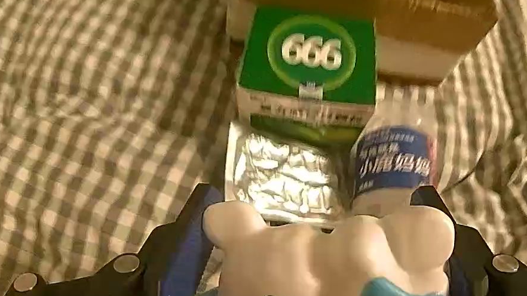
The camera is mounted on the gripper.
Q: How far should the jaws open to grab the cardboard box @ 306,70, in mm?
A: 90 millimetres.
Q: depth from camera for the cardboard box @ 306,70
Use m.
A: 0.240 metres.
